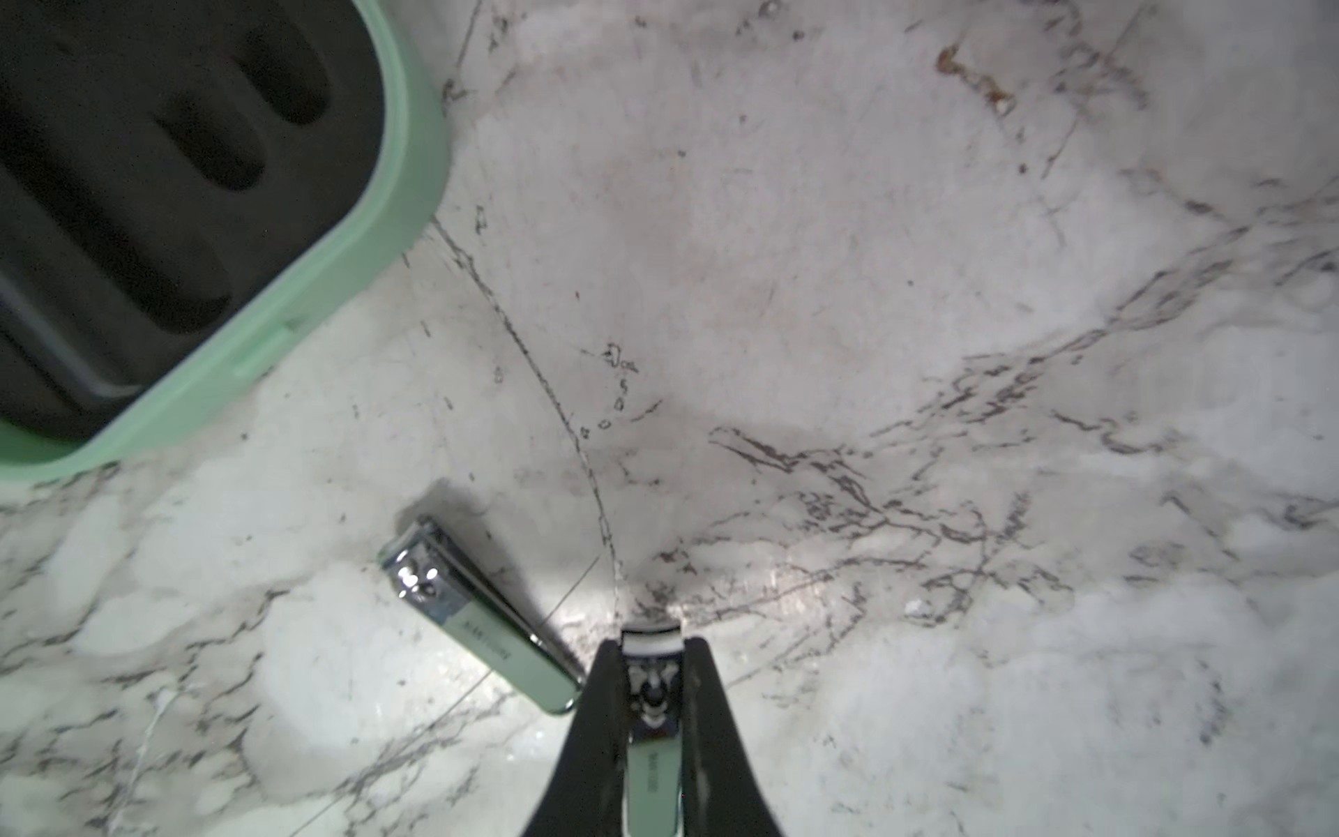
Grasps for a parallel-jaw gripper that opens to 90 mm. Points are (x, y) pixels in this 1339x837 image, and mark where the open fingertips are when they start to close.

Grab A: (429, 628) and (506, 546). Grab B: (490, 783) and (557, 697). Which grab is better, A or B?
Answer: A

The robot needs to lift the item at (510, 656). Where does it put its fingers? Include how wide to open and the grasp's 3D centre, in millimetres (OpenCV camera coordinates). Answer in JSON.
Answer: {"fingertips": [[440, 669], [547, 567]], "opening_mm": 35, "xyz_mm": [-38, 46, 110]}

